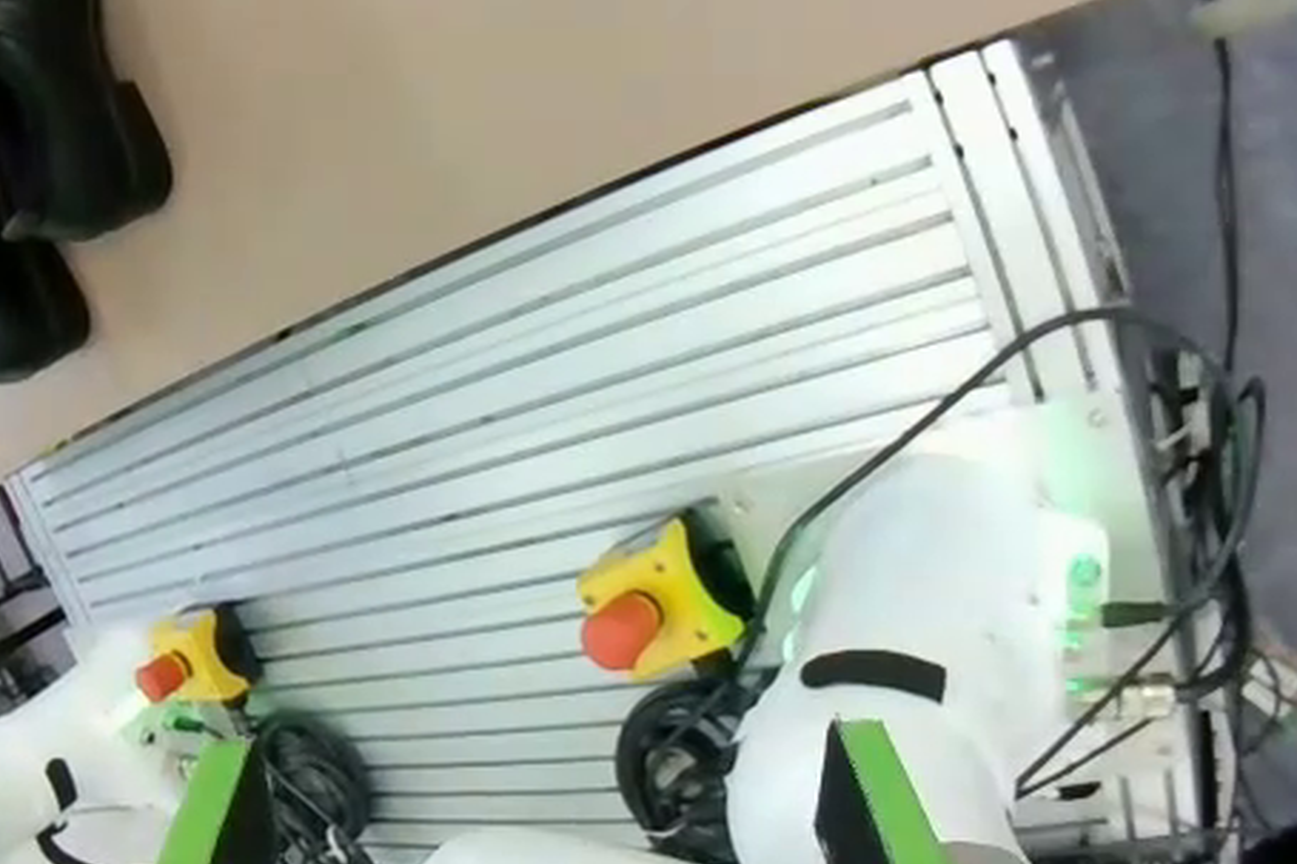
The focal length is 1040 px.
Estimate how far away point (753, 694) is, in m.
0.638
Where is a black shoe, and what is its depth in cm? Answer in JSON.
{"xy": [7, 309], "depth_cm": 59.4}
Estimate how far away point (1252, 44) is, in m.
0.905
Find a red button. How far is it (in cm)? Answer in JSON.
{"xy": [617, 637], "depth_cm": 57.9}
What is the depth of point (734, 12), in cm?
38.0
